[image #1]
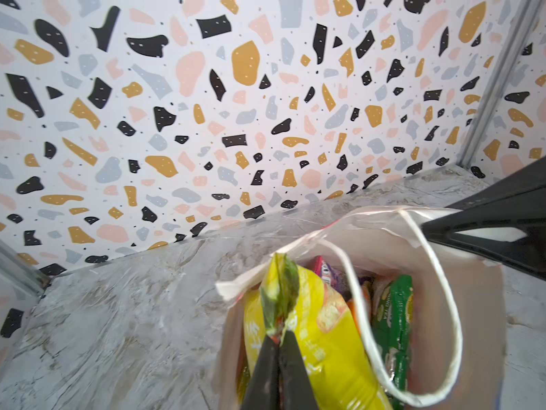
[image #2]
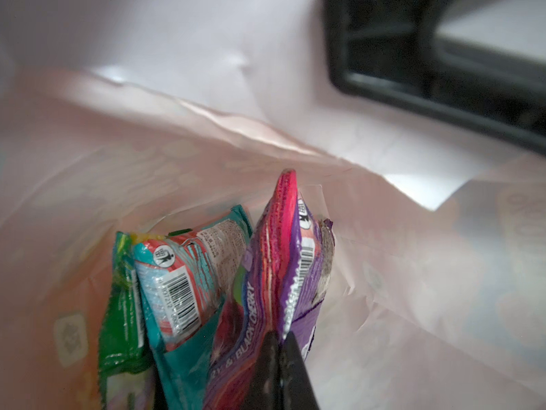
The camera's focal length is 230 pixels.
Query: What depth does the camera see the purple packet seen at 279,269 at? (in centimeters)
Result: 8.8 cm
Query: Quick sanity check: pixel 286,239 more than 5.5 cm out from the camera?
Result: Yes
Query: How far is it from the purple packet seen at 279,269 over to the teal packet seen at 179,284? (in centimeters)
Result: 7.2 cm
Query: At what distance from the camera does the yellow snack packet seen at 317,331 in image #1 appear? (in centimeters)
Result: 10.1 cm
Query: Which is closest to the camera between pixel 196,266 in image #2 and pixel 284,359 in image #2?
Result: Pixel 284,359 in image #2
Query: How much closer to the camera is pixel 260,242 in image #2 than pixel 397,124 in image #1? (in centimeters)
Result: 49.7 cm
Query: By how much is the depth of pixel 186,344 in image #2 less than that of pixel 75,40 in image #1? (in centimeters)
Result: 22.1 cm
